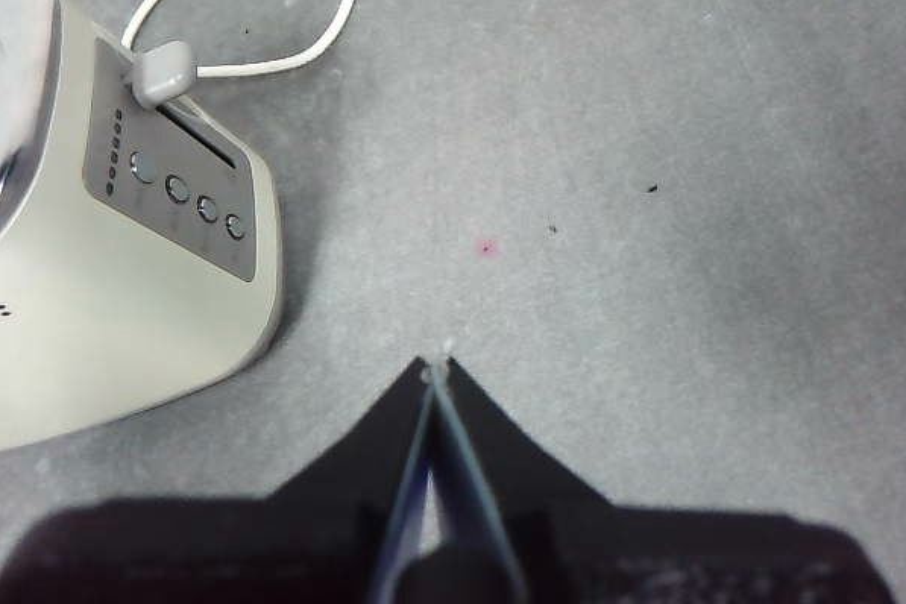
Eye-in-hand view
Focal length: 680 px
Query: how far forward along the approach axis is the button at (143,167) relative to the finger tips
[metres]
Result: 0.171 m
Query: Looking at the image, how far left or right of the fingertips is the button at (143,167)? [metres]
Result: left 0.129 m
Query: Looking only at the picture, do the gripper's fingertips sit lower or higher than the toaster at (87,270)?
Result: lower
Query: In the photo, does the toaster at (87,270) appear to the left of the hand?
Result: yep
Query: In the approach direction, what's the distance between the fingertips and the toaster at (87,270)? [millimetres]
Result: 131 mm
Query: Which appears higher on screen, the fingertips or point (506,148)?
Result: point (506,148)
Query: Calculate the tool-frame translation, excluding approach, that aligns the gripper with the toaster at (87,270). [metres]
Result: left 0.140 m, then down 0.037 m
